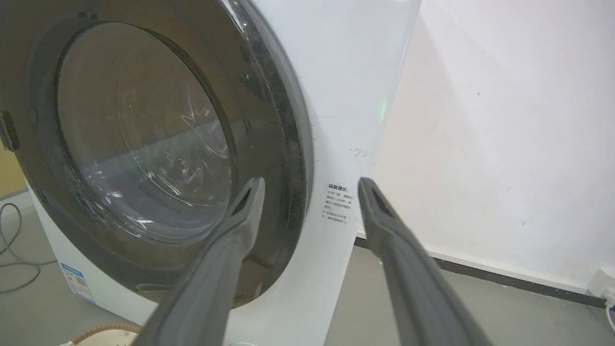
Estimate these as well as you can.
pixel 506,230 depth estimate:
73.8 centimeters
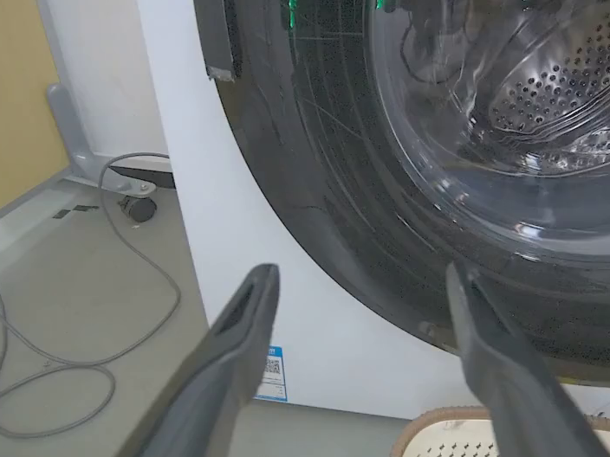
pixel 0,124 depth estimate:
84.0 centimeters
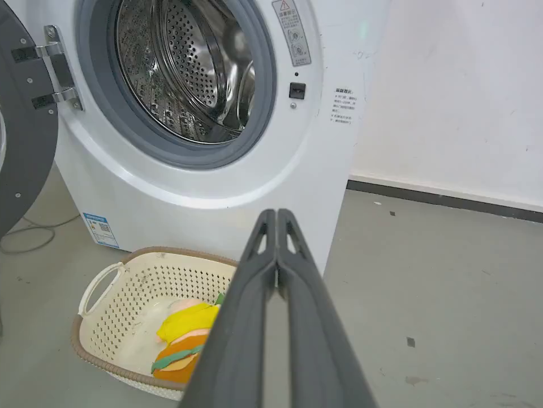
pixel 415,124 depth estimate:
85.0 centimeters
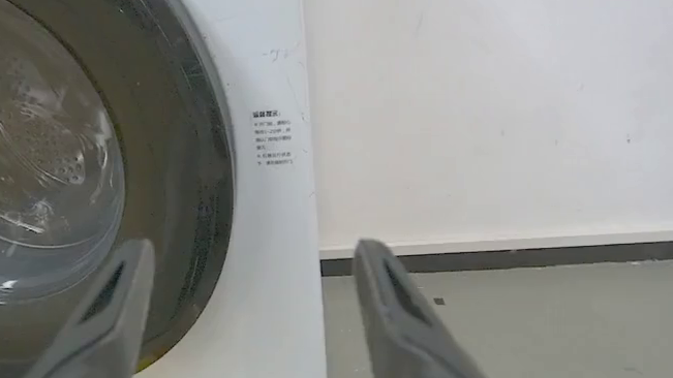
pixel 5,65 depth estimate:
41.9 centimeters
